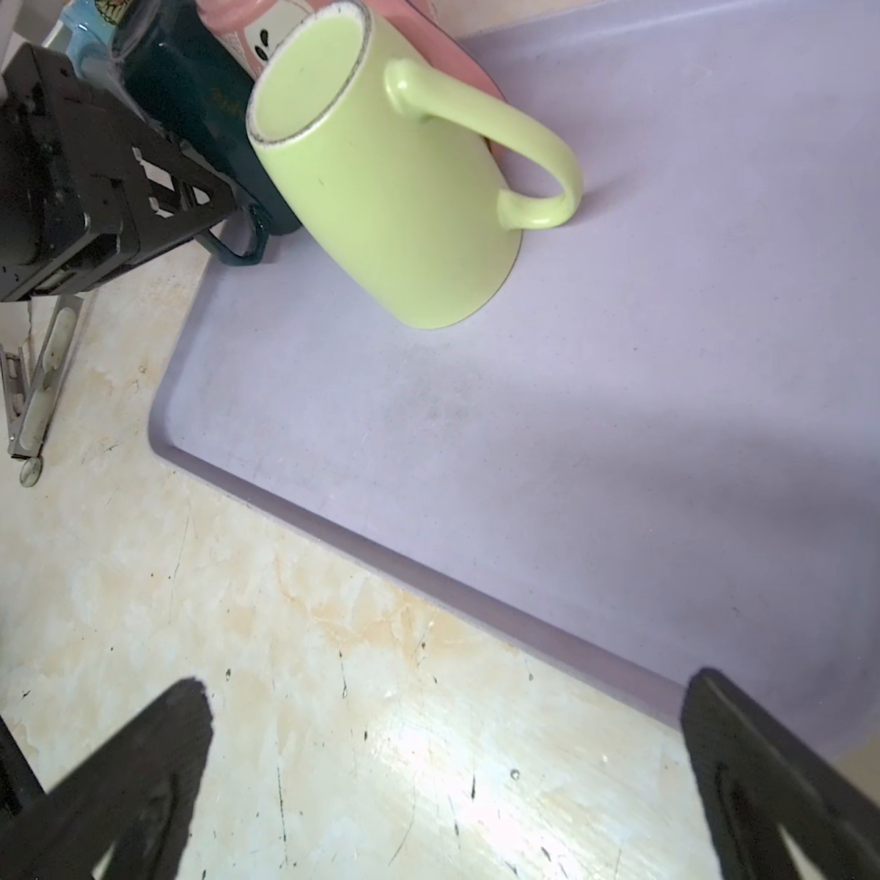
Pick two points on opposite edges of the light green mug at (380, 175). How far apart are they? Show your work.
True span ≈ 7.8 cm
Edges: (317, 241), (468, 86)
Apparent span = √((468 - 317)² + (241 - 86)²) = 216 px
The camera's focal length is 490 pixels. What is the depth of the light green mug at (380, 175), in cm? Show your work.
Distance = focal length × true span / apparent span = 490 × 7.8 / 216 = 17.7 cm
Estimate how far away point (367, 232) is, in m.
0.193
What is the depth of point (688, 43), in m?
0.220
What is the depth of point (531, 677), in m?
0.181
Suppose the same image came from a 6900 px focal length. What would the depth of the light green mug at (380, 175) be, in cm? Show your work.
Distance = focal length × true span / apparent span = 6900 × 7.8 / 216 = 249.2 cm
